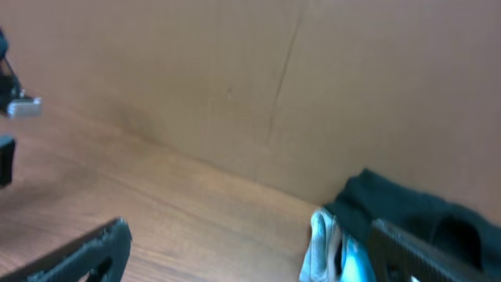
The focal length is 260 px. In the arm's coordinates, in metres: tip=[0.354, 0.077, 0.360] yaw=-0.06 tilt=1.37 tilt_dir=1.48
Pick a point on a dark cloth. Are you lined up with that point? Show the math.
Dark cloth: at (373, 199)
Spot straight below the gripper: below the image
Error right in the image ~ 0.217 m
Error up in the image ~ 0.196 m
Image right, in the arm's axes = (cos(yaw), sin(yaw)) = (cos(-0.06), sin(-0.06)) = (0.998, -0.060)
Image up, in the arm's axes = (-sin(yaw), cos(yaw)) = (0.060, 0.998)
Move = error right * image right + error up * image up = 0.217 * (0.998, -0.060) + 0.196 * (0.060, 0.998) = (0.228, 0.183) m
Goal = tip + move = (0.354, 0.077) + (0.228, 0.183) = (0.582, 0.260) m
Length of the move = sqrt(0.228**2 + 0.183**2) = 0.292 m
Lined up (within 0.02 m)? 0.292 >= 0.02, so no
